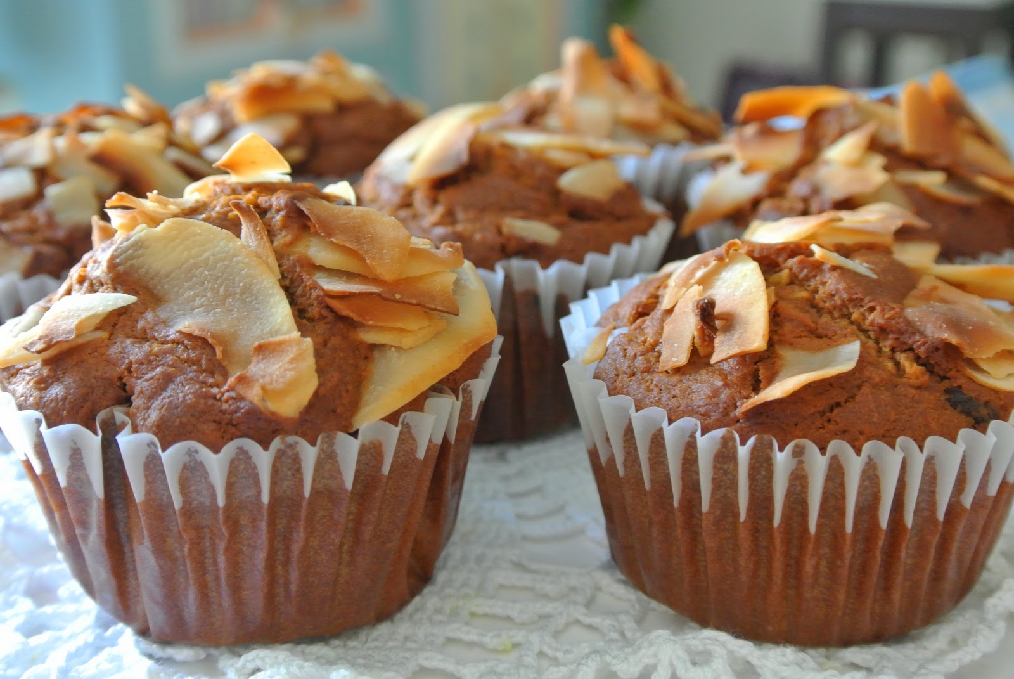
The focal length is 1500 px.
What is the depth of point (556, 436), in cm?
30.9
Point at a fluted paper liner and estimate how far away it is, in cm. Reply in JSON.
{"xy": [539, 336], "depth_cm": 30.1}
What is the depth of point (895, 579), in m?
0.240
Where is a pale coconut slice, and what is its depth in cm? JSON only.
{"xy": [201, 309], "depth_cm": 23.3}
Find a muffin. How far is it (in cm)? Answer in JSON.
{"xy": [519, 234], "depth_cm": 29.3}
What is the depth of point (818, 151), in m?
0.323
